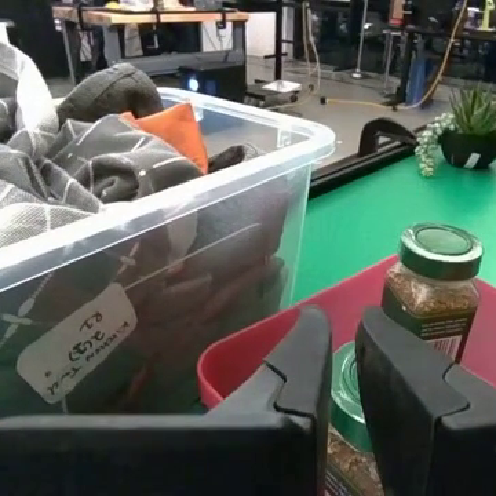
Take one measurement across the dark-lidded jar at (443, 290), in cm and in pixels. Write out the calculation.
Real span ≈ 5.2 cm
Edge pixels: (388, 273), (479, 301)
Span in the image = √((479 - 388)² + (301 - 273)²) = 95 px
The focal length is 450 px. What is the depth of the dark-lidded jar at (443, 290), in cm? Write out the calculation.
Distance = focal length × real span / span in the image = 450 × 5.2 / 95 = 24.6 cm
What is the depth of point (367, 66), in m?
4.409
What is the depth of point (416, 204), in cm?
54.7
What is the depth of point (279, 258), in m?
0.290
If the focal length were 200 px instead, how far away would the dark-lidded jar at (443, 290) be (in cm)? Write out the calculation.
Distance = focal length × real span / span in the image = 200 × 5.2 / 95 = 10.9 cm
